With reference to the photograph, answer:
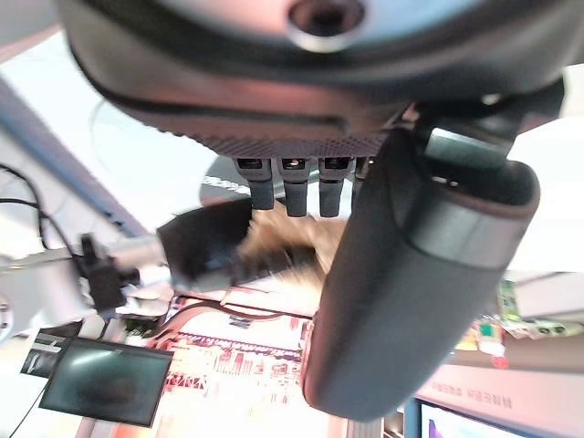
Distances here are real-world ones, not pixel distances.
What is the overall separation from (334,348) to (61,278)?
0.274 meters

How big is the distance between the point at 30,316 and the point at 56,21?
0.240m

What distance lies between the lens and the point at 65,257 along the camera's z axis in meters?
0.245

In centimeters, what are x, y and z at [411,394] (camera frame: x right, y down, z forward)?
(3.2, 4.9, 8.4)

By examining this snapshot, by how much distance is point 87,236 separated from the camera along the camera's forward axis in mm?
250

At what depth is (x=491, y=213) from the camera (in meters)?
0.047

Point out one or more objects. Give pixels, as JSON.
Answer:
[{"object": "cloth", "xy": [286, 230]}]

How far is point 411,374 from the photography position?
0.246 feet

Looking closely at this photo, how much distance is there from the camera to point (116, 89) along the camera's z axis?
0.162 feet

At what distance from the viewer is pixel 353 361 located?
7.9cm

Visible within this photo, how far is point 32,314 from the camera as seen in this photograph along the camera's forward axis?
0.235m

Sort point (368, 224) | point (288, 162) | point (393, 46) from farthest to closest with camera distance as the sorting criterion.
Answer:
point (288, 162) → point (368, 224) → point (393, 46)

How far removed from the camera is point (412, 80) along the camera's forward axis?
0.145 ft

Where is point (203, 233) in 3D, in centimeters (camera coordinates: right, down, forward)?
(-10.3, 0.2, 28.0)

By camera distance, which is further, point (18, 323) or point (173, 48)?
point (18, 323)

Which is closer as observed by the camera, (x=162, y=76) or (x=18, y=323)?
(x=162, y=76)

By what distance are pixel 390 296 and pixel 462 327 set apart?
0.055 ft

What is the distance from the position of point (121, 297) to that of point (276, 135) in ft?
0.857
